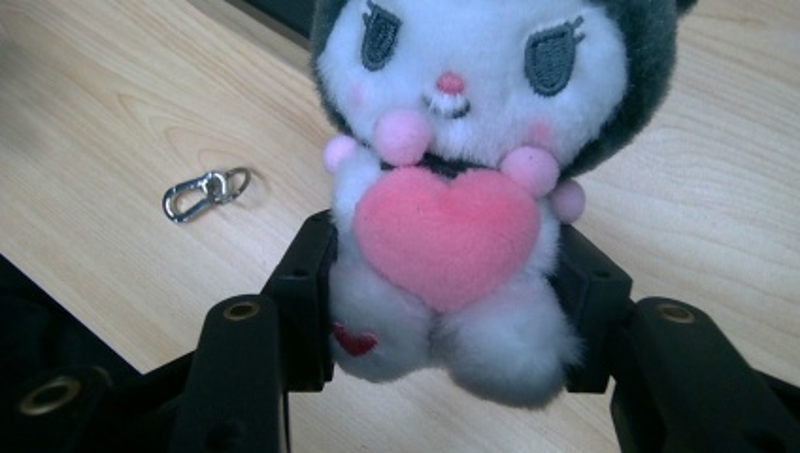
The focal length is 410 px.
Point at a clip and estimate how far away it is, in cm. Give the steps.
Location: (216, 184)
Endpoints: (164, 211), (248, 172)
Size in the image = √((248 − 164)² + (211 − 172)²) = 93 px
Actual size ≈ 6.1 cm
Depth = focal length × actual size / size in the image = 410 × 6.1 / 93 = 26.9 cm
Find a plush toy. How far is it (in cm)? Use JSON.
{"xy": [487, 93], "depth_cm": 7.5}
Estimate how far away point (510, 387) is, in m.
0.073
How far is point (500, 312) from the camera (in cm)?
7.4
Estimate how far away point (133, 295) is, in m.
0.264
